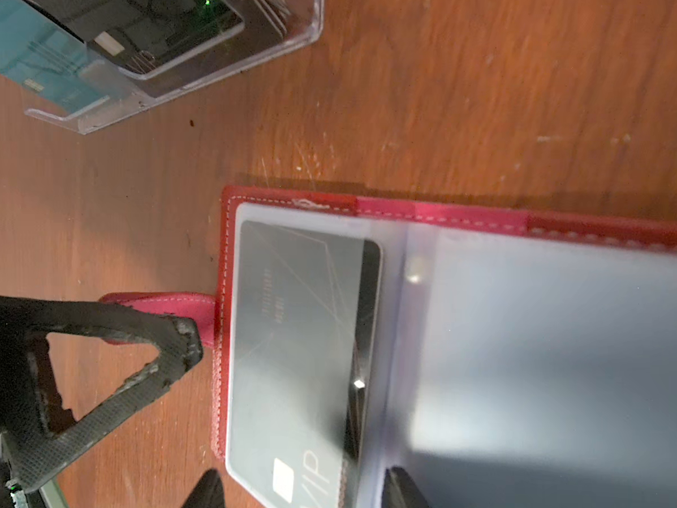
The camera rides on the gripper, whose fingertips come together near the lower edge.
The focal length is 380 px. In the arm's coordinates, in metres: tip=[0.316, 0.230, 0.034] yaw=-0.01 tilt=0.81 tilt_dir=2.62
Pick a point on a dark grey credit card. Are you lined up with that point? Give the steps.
Dark grey credit card: at (307, 275)
Where the gripper would land, going straight down: (339, 460)
Error right in the image ~ -0.012 m
Error up in the image ~ 0.048 m
Image right, in the arm's axes = (cos(yaw), sin(yaw)) = (cos(-0.01), sin(-0.01)) = (1.000, -0.010)
Image up, in the arm's axes = (-sin(yaw), cos(yaw)) = (0.010, 1.000)
Move = error right * image right + error up * image up = -0.012 * (1.000, -0.010) + 0.048 * (0.010, 1.000) = (-0.012, 0.048) m
Goal = tip + move = (0.316, 0.230) + (-0.012, 0.048) = (0.304, 0.278) m
Distance to move = sqrt((-0.012)**2 + 0.048**2) = 0.049 m
Lined up (within 0.02 m)? 0.049 >= 0.02, so no
